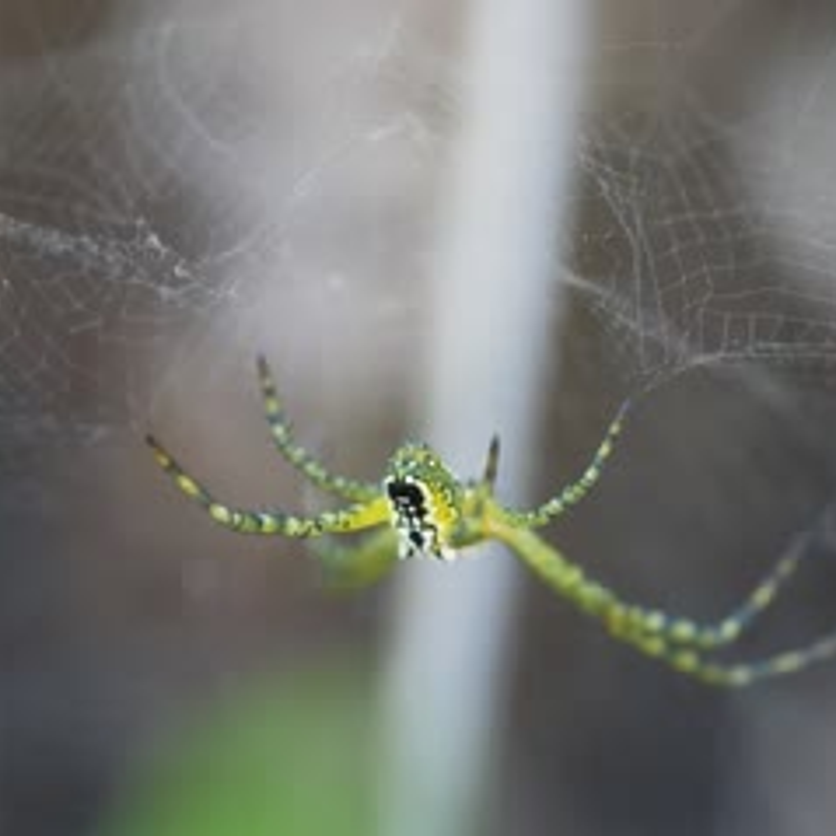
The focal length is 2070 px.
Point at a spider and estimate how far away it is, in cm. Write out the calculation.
Location: (484, 519)
Endpoints: (148, 435), (834, 652)
Apparent span = sqrt((834 - 148)^2 + (652 - 435)^2) = 720 px
Actual span: about 2.3 cm
Depth = focal length * actual span / apparent span = 2070 * 2.3 / 720 = 6.6 cm
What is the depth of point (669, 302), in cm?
6.8
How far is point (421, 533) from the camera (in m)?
0.06
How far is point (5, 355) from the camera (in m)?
0.09
